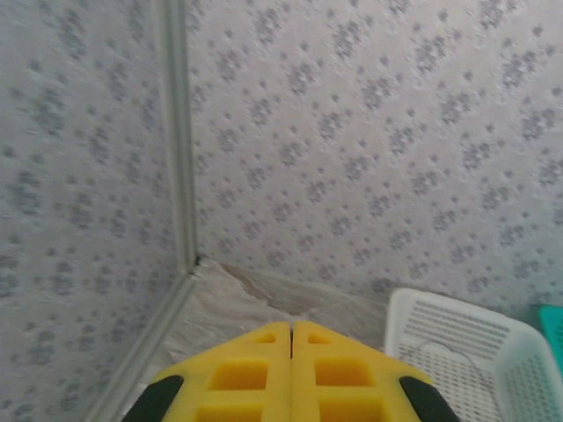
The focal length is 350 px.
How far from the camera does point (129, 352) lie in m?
0.62

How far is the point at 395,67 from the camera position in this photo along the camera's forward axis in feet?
1.60

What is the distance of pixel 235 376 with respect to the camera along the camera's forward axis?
0.07 meters

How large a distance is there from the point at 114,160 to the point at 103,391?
381 mm

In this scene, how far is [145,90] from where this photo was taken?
507mm

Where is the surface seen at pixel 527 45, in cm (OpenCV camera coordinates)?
(31.0, -21.3, 43.7)

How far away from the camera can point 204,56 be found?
1.772 ft

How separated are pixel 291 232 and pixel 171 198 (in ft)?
0.81

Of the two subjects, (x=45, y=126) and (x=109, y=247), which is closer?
(x=45, y=126)

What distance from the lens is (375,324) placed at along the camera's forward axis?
27.20 inches

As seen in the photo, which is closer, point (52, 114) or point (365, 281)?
point (52, 114)

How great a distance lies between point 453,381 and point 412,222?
0.29m

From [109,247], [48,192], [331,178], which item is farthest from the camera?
[331,178]

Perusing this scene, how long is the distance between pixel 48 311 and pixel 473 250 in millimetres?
670

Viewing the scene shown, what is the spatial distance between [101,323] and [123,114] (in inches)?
12.49

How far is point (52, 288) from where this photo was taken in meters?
0.41

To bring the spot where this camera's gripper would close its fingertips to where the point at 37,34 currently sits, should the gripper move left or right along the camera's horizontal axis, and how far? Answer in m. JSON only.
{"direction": "left", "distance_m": 0.234}

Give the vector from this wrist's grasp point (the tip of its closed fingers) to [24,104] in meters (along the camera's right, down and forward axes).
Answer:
(-0.248, -0.136, 0.229)

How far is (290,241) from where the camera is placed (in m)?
0.72

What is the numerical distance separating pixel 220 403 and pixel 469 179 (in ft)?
1.94

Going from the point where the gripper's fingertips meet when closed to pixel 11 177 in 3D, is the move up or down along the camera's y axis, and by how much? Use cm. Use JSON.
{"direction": "up", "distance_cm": 6.8}

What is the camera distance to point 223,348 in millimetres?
74

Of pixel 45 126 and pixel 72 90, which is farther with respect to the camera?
pixel 72 90

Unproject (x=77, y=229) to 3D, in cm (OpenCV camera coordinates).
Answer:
(-26.2, 2.2, 43.1)

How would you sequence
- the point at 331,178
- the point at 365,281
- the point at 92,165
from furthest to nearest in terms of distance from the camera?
the point at 365,281
the point at 331,178
the point at 92,165

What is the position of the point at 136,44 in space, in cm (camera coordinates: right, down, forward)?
(-20.2, -22.7, 46.4)

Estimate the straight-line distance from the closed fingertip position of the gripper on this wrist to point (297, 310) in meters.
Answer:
0.63
